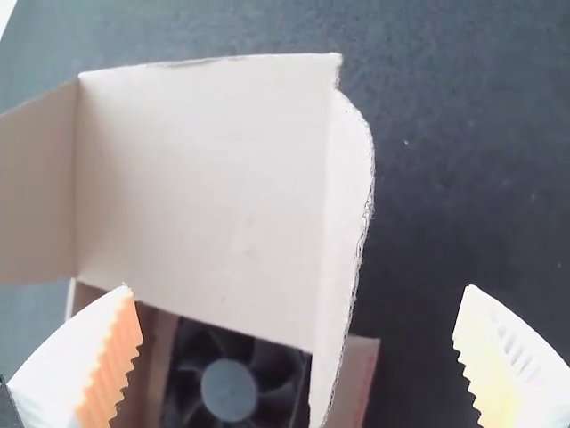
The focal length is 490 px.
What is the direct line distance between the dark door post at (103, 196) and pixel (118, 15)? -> no dark door post in this image
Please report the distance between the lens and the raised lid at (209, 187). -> around 221 millimeters
